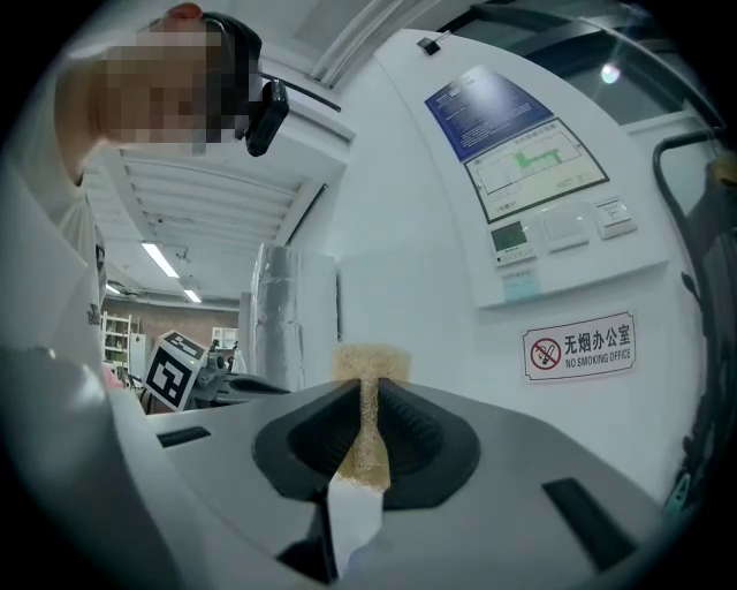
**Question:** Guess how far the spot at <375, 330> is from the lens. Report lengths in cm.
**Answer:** Somewhere near 65 centimetres.

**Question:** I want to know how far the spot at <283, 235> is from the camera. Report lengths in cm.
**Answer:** 197 centimetres or so.

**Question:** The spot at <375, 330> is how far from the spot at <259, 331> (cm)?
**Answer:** approx 44 centimetres

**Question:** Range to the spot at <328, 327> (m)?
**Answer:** Somewhere near 0.77 metres.

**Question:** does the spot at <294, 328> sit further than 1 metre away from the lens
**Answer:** no

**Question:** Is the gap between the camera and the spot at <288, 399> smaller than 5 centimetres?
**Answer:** no

